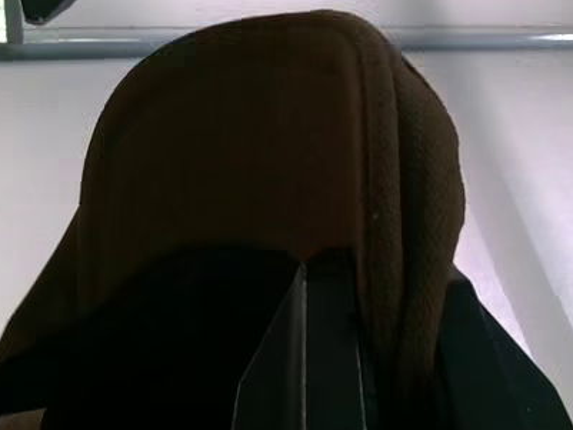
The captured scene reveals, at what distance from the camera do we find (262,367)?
6.7 centimetres

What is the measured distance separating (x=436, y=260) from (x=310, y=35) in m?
0.055

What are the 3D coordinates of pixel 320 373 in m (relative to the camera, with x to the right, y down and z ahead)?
(0.004, 0.018, 0.063)

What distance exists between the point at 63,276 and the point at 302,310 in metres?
0.119

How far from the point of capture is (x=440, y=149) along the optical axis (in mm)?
78

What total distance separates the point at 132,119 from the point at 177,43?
0.025m

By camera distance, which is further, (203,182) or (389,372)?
(203,182)

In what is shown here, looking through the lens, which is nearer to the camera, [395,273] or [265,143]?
[395,273]

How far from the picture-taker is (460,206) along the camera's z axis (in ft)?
0.248

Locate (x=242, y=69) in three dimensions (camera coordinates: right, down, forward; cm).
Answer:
(-0.9, -3.1, 12.1)

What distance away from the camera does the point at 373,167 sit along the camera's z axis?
2.99 inches

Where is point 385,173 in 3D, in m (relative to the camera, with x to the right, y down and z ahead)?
(0.013, -0.005, 0.075)

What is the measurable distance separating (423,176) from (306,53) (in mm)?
43

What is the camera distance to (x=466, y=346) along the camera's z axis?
6.4 centimetres

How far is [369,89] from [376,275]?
2.9cm

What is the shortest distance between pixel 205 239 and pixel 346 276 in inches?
2.35

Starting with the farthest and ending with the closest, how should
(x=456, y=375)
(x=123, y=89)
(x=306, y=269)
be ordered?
(x=123, y=89) → (x=306, y=269) → (x=456, y=375)

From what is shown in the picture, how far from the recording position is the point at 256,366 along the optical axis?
0.067m

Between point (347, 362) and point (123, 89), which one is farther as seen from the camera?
point (123, 89)

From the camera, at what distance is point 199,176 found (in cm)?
13.1

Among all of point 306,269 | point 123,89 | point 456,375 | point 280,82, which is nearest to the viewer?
point 456,375

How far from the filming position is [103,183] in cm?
15.3

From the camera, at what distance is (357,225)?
7.6 centimetres
